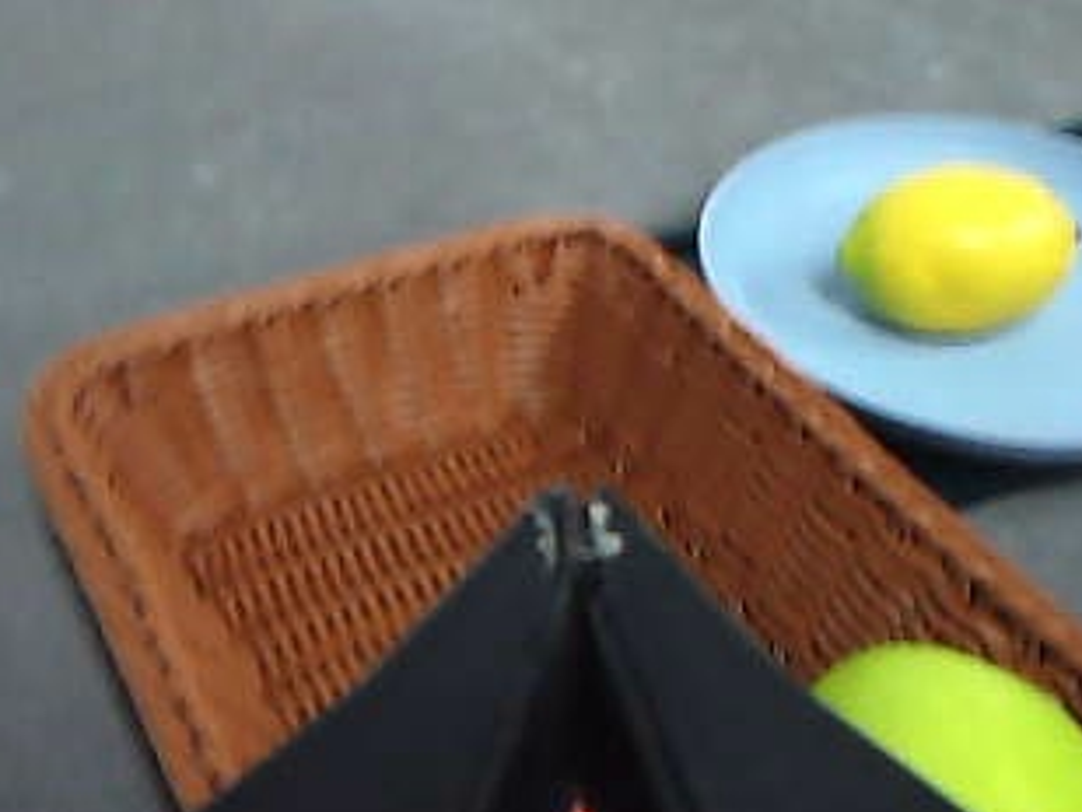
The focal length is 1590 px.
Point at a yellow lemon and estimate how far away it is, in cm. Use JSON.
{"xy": [957, 246], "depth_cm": 52.4}
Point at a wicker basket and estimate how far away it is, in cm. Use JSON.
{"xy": [274, 467], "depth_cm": 46.9}
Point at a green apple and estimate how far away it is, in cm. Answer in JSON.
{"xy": [989, 736], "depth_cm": 31.8}
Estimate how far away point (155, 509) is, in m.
0.44
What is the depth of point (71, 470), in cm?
39.9
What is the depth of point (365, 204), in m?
0.62
